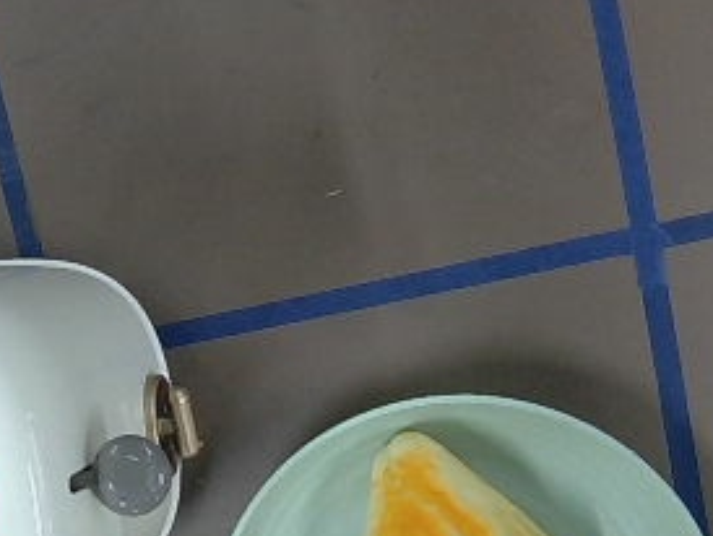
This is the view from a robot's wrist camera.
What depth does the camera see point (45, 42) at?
Maybe 480mm.
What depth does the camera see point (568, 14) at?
Maybe 474mm.
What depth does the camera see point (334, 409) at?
Maybe 494mm.
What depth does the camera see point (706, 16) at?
Maybe 473mm.
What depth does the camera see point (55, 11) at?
Maybe 478mm.
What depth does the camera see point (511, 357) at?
Maybe 489mm.
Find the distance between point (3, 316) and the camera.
Roughly 349mm.
